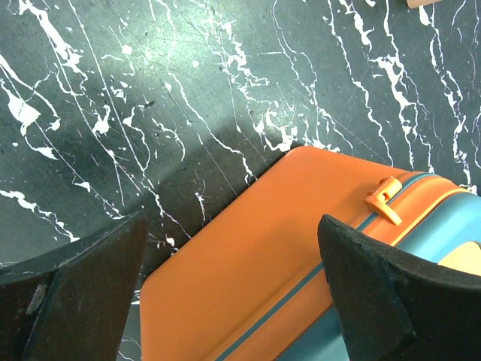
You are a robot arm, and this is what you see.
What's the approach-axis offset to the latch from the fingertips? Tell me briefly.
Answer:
Estimated 0.7 cm.
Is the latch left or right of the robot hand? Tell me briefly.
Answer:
Right, I think.
